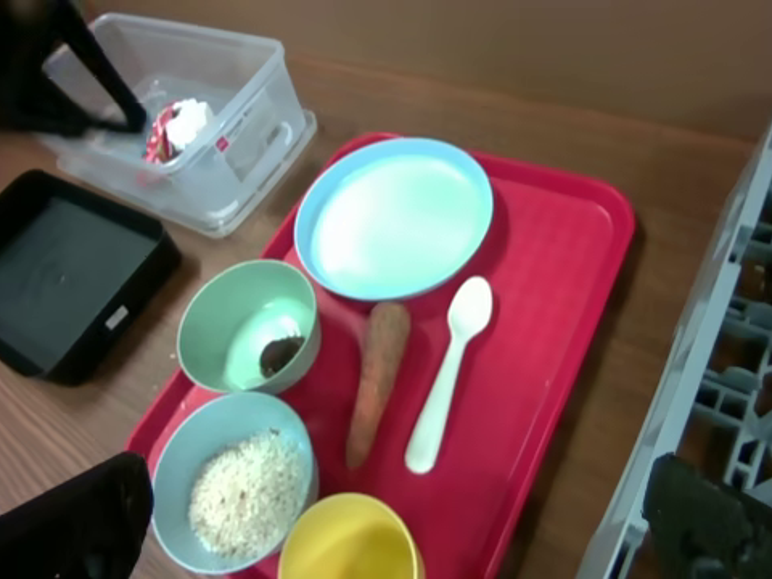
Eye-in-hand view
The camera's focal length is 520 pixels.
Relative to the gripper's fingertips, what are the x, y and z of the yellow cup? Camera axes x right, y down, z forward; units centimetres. (-3.0, 11.8, 21.4)
